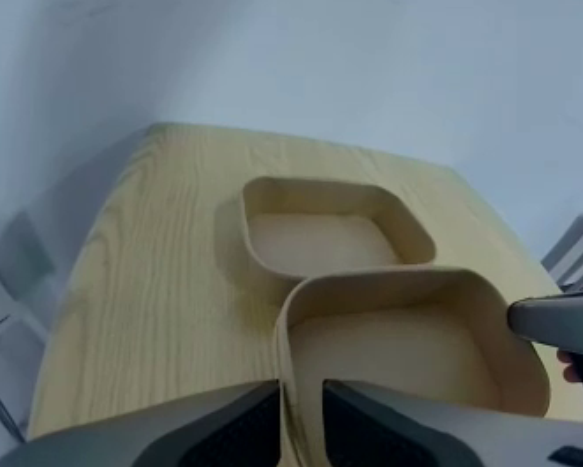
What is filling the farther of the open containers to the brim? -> Nothing is filling it; the farther container looks empty.
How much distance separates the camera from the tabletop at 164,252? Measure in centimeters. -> Close to 20.6 cm.
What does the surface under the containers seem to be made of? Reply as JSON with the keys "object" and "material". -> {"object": "tabletop", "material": "wood or a wood-look finish"}
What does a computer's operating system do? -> It manages the computer's hardware and lets other programs run on it.
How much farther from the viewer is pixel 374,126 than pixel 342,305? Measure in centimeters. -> Roughly 28.5 cm.
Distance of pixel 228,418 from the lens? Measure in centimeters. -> Depth: 7.1 cm.
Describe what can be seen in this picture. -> Two open beige containers with rounded corners are on a pale wood-grain table by a plain light wall, with the gripper's dark-tipped jaws reaching in from the bottom edge.
